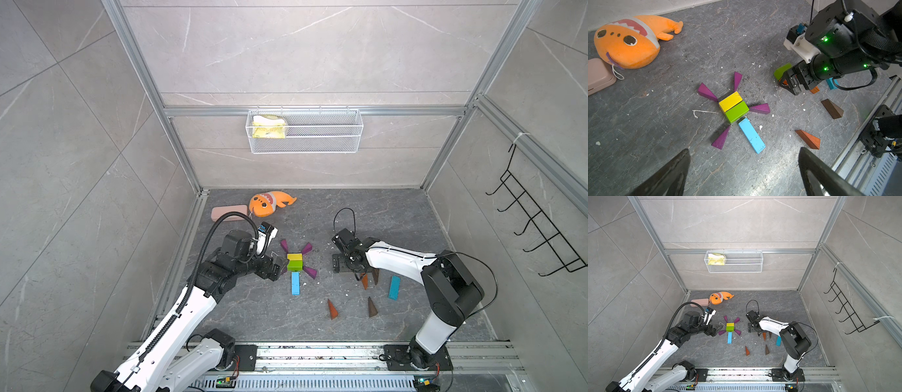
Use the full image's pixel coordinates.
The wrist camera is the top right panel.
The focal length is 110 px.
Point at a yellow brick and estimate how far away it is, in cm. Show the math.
Pixel: (730, 100)
Endpoints: (720, 108), (739, 95)
Size in pixels = √((739 - 720)² + (108 - 95)²) = 23 px
True size ≈ 6.2 cm
Distance = focal length · true size / size in pixels = 110 · 6.2 / 23 = 29.7 cm
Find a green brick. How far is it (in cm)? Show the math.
Pixel: (736, 111)
Endpoints: (727, 118), (746, 105)
Size in pixels = √((746 - 727)² + (118 - 105)²) = 23 px
True size ≈ 6.1 cm
Distance = focal length · true size / size in pixels = 110 · 6.1 / 23 = 29.2 cm
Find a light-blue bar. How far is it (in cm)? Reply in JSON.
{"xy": [751, 135], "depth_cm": 28.6}
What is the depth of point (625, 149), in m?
0.244
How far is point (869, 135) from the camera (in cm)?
35.3
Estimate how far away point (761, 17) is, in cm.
48.8
